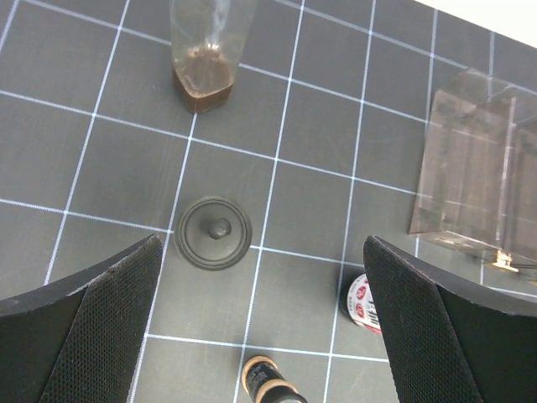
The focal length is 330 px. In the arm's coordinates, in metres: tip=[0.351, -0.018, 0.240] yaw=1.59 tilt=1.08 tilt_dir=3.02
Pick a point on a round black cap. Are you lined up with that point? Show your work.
Round black cap: at (212, 232)
Going straight down, the gripper lands at: (226, 253)
Error right in the image: about -0.014 m
Error up in the image: about 0.013 m
Image right, in the arm's axes = (cos(yaw), sin(yaw)) = (cos(1.59), sin(1.59)) = (-0.019, 1.000)
Image up, in the arm's axes = (-sin(yaw), cos(yaw)) = (-1.000, -0.019)
Move = error right * image right + error up * image up = -0.014 * (-0.019, 1.000) + 0.013 * (-1.000, -0.019) = (-0.013, -0.014) m
New position = tip + move = (0.351, -0.018) + (-0.013, -0.014) = (0.338, -0.032) m
Length of the move = sqrt((-0.013)^2 + (-0.014)^2) = 0.019 m
Lined up (within 0.02 m)? 0.019 < 0.02, so yes
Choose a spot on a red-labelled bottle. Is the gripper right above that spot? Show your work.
Red-labelled bottle: at (363, 303)
Going straight down, the gripper lands at: (226, 253)
Error right in the image: about 0.149 m
Error up in the image: about -0.048 m
Image right, in the arm's axes = (cos(yaw), sin(yaw)) = (cos(1.59), sin(1.59)) = (-0.019, 1.000)
Image up, in the arm's axes = (-sin(yaw), cos(yaw)) = (-1.000, -0.019)
Move = error right * image right + error up * image up = 0.149 * (-0.019, 1.000) + (-0.048) * (-1.000, -0.019) = (0.045, 0.150) m
New position = tip + move = (0.351, -0.018) + (0.045, 0.150) = (0.396, 0.132) m
Length of the move = sqrt(0.045^2 + 0.150^2) = 0.157 m
Lined up (within 0.02 m)? 0.157 >= 0.02, so no
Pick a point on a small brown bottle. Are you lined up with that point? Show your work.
Small brown bottle: at (268, 381)
Going straight down, the gripper lands at: (226, 253)
Error right in the image: about 0.046 m
Error up in the image: about -0.111 m
Image right, in the arm's axes = (cos(yaw), sin(yaw)) = (cos(1.59), sin(1.59)) = (-0.019, 1.000)
Image up, in the arm's axes = (-sin(yaw), cos(yaw)) = (-1.000, -0.019)
Move = error right * image right + error up * image up = 0.046 * (-0.019, 1.000) + (-0.111) * (-1.000, -0.019) = (0.110, 0.048) m
New position = tip + move = (0.351, -0.018) + (0.110, 0.048) = (0.461, 0.030) m
Length of the move = sqrt(0.110^2 + 0.048^2) = 0.120 m
Lined up (within 0.02 m)? 0.120 >= 0.02, so no
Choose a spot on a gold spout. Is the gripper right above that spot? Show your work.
Gold spout: at (503, 261)
Going straight down, the gripper lands at: (226, 253)
Error right in the image: about 0.367 m
Error up in the image: about -0.006 m
Image right, in the arm's axes = (cos(yaw), sin(yaw)) = (cos(1.59), sin(1.59)) = (-0.019, 1.000)
Image up, in the arm's axes = (-sin(yaw), cos(yaw)) = (-1.000, -0.019)
Move = error right * image right + error up * image up = 0.367 * (-0.019, 1.000) + (-0.006) * (-1.000, -0.019) = (-0.001, 0.367) m
New position = tip + move = (0.351, -0.018) + (-0.001, 0.367) = (0.350, 0.349) m
Length of the move = sqrt((-0.001)^2 + 0.367^2) = 0.367 m
Lined up (within 0.02 m)? 0.367 >= 0.02, so no
